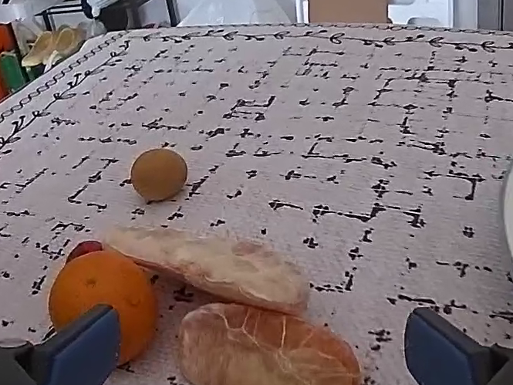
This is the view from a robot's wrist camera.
Query: How far should the jaws open to grab the yellowish-brown round fruit at x=160, y=173? (in metres)
Result: 0.028 metres
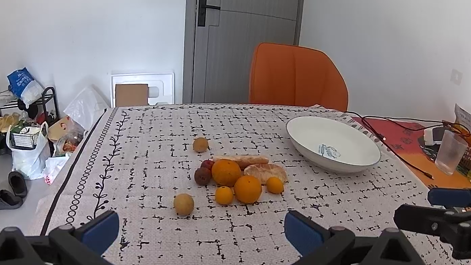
Query: How far should the jaws open to grab the small orange at x=248, y=189? (in metres)
Result: 0.037 metres
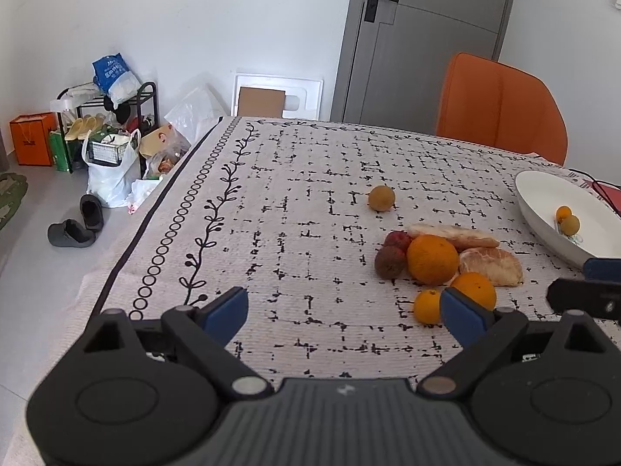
Query: How far should the jaws open to grab the brownish fruit at x=390, y=260? (in metres)
Result: 0.024 metres
